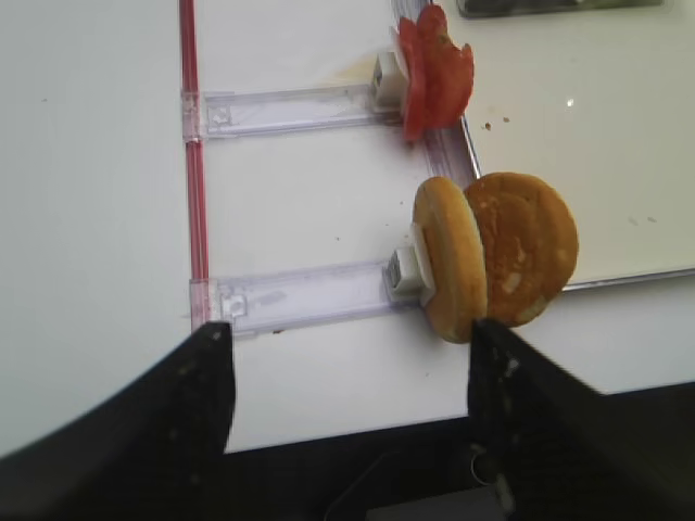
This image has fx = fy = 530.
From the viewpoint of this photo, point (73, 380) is 306 millimeters away.
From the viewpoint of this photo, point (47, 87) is 378 millimeters away.
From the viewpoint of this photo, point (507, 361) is 95 millimeters away.
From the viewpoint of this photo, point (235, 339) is 321 millimeters away.
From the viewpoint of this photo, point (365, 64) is 404 millimeters away.
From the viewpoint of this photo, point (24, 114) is 369 millimeters away.
